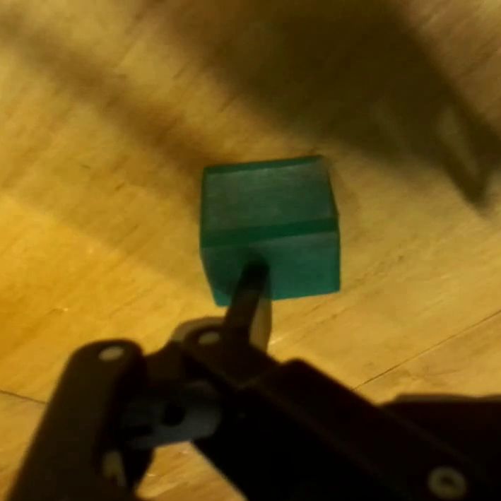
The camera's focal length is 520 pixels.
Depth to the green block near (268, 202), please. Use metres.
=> roughly 0.15 metres
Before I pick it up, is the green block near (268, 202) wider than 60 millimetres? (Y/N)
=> N
